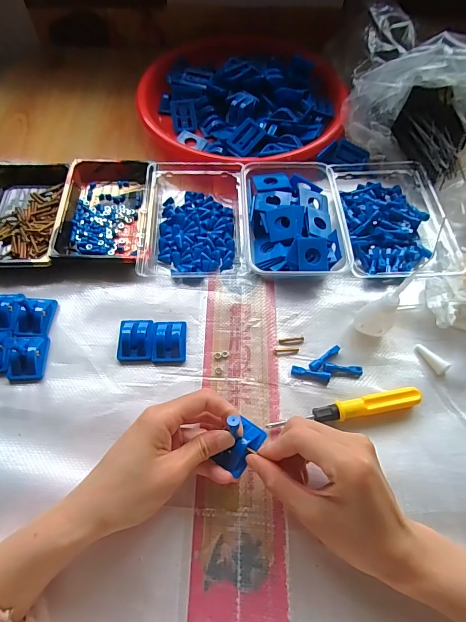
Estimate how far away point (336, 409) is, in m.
0.336
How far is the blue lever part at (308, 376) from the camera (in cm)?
36.6
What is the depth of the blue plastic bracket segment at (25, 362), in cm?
36.4
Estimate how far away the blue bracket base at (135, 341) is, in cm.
38.1
